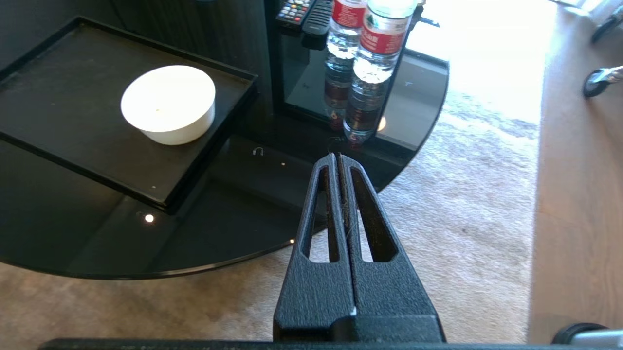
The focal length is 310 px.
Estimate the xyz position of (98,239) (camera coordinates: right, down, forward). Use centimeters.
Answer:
(-25.5, 7.3, 36.9)

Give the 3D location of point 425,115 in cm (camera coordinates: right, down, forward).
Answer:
(17.6, -9.7, 48.9)

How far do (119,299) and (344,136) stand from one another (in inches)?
26.73

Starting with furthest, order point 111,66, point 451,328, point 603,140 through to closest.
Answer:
point 603,140, point 451,328, point 111,66

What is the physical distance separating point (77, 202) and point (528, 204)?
42.28 inches

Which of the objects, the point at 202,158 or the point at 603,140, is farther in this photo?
the point at 603,140

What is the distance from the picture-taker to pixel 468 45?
1.263 metres

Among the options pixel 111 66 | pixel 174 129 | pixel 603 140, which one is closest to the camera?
pixel 174 129

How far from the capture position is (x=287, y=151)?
437mm

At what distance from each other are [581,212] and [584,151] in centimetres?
24.5

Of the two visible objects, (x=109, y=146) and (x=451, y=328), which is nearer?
(x=109, y=146)

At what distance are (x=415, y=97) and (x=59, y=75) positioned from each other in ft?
1.864

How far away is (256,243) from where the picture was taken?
1.220 ft

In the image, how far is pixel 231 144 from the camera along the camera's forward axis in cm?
44.2

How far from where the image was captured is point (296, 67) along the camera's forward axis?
52.6 cm

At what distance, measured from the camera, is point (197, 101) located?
0.455 meters

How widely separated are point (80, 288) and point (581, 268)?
1288mm

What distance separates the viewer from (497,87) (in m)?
1.149

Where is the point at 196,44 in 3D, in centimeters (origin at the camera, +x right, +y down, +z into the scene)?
(-20.2, -23.1, 54.2)

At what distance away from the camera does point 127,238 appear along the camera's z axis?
0.371 m

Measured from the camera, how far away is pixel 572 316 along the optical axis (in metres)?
0.771

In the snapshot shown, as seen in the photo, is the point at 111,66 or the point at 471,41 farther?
the point at 471,41

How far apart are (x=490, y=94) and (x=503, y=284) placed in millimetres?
687
